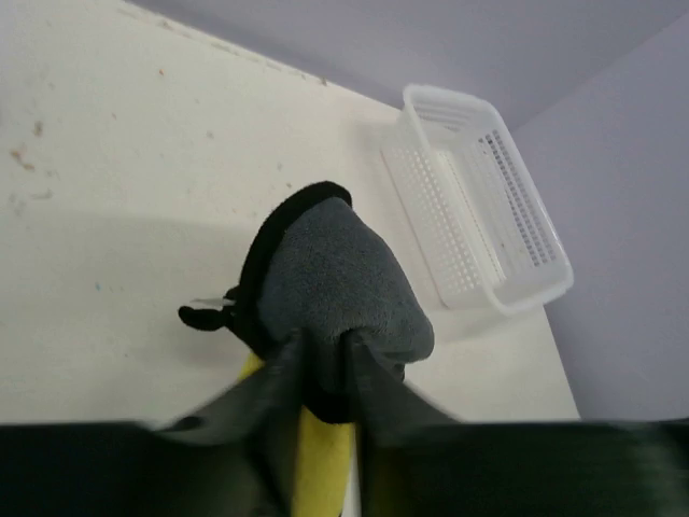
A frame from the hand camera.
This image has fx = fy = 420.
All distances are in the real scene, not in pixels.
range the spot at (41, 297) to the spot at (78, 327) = 3.6 centimetres
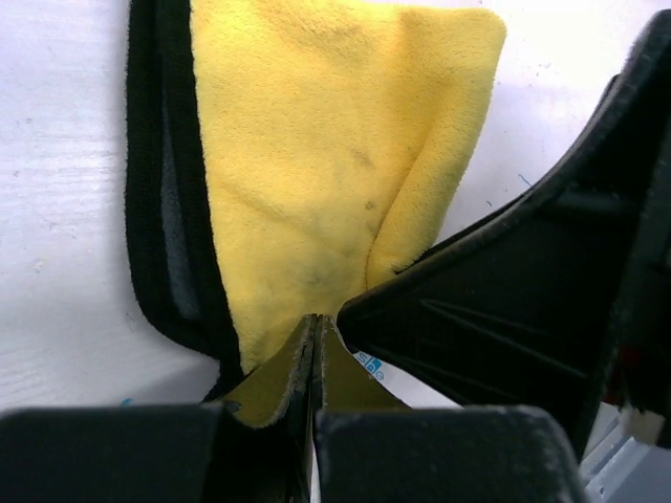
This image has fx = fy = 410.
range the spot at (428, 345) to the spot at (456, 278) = 2.4 centimetres
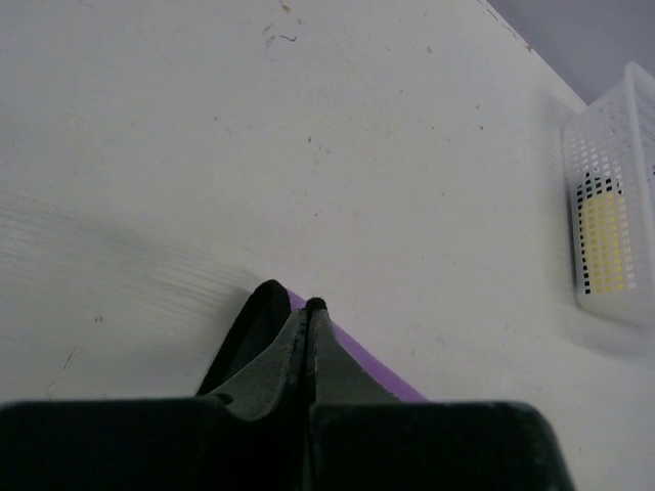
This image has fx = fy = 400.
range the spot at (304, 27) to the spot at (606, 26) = 47.3 centimetres
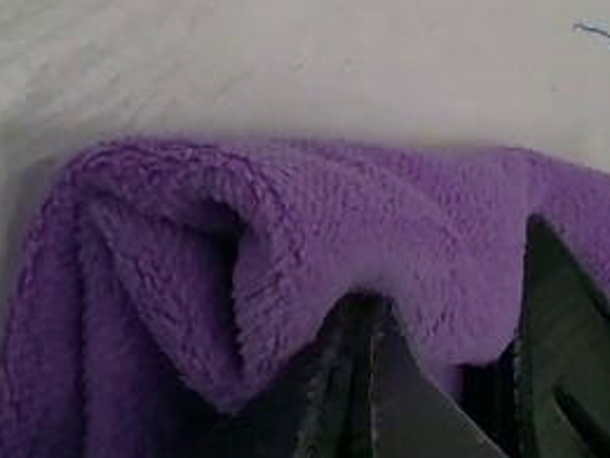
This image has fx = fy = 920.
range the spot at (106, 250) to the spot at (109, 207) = 0.6 centimetres
